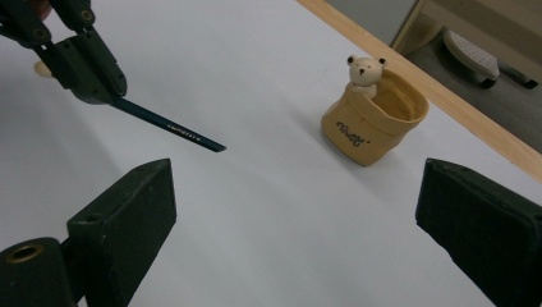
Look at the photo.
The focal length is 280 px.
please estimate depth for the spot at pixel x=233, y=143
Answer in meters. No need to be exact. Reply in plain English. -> From the lens, the spot at pixel x=233, y=143 is about 0.29 m away.
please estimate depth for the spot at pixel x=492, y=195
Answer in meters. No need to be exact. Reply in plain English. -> From the lens, the spot at pixel x=492, y=195 is about 0.07 m away.
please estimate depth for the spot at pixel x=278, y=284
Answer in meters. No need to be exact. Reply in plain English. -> From the lens, the spot at pixel x=278, y=284 is about 0.22 m away.
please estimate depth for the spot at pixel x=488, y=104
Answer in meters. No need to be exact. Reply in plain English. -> From the lens, the spot at pixel x=488, y=104 is about 1.51 m away.
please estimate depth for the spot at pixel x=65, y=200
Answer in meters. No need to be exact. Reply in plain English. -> From the lens, the spot at pixel x=65, y=200 is about 0.23 m away.
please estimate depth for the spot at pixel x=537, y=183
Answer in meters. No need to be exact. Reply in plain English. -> From the lens, the spot at pixel x=537, y=183 is about 0.34 m away.
